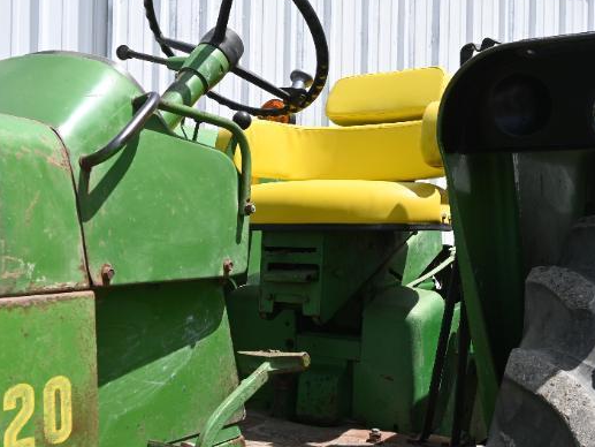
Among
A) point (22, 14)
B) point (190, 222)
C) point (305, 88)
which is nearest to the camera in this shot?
point (190, 222)

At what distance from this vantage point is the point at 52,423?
124cm

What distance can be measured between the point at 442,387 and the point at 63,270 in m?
1.36

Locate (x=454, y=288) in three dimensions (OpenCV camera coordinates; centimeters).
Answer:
(37, 15, 197)

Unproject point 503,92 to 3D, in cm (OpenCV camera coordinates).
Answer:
(38, -24, 154)

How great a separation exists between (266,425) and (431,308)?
1.75 feet

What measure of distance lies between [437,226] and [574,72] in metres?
0.96

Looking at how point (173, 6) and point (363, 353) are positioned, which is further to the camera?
point (173, 6)

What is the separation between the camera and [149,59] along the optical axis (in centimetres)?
219

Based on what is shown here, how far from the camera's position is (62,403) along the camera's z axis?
1253 millimetres

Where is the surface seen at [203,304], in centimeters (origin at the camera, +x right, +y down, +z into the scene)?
(-18, 16, 166)

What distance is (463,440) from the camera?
200cm

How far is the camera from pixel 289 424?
2.20 metres

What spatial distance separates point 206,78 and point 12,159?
69 centimetres

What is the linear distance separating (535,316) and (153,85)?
4534mm

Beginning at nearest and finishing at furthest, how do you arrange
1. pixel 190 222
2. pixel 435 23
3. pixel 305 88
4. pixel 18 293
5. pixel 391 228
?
pixel 18 293
pixel 190 222
pixel 391 228
pixel 305 88
pixel 435 23

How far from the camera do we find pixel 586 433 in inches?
44.7

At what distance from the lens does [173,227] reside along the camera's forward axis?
1.52m

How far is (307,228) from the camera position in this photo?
7.52 ft

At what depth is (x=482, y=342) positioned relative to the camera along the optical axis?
165cm

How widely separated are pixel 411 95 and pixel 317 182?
0.70 m

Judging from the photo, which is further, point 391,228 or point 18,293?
point 391,228

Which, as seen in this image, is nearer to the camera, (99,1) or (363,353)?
(363,353)
